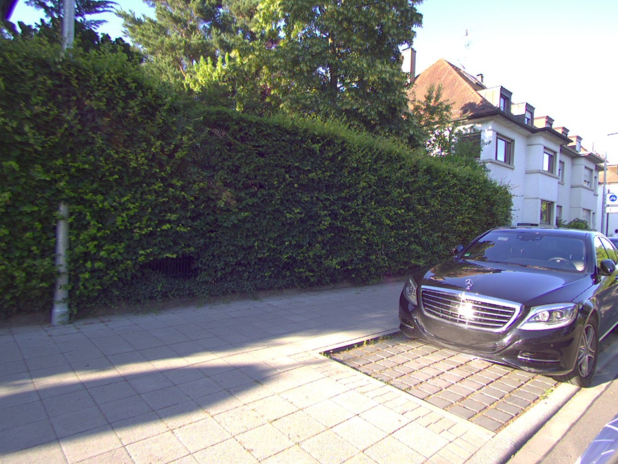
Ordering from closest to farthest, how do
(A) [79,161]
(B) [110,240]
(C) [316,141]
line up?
(A) [79,161]
(B) [110,240]
(C) [316,141]

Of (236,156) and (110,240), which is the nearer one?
(110,240)

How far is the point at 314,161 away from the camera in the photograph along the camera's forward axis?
22.9ft

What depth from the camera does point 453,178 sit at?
1046 centimetres

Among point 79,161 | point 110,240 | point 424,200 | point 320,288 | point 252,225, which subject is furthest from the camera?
point 424,200

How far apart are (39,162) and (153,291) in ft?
6.83

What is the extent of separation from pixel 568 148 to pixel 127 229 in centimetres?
3072

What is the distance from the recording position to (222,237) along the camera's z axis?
20.1 ft

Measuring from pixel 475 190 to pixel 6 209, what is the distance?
10.6m

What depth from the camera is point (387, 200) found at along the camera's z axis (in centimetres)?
851

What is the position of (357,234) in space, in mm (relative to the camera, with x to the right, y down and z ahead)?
(953, 50, 7806)

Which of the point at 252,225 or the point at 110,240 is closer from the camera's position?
the point at 110,240

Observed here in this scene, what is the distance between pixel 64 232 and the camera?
15.2ft

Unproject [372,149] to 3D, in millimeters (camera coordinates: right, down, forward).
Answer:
(1255, -1588, 7924)

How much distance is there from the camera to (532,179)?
23.2 m

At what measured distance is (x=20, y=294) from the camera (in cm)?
439

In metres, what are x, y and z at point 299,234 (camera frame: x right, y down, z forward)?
(-0.17, 0.05, 7.03)

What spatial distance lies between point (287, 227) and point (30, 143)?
3815 mm

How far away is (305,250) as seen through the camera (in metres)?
7.24

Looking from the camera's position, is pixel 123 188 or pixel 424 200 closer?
pixel 123 188

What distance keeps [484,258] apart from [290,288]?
341cm

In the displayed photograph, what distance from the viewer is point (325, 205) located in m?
7.30

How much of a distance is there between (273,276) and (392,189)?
3.30 m
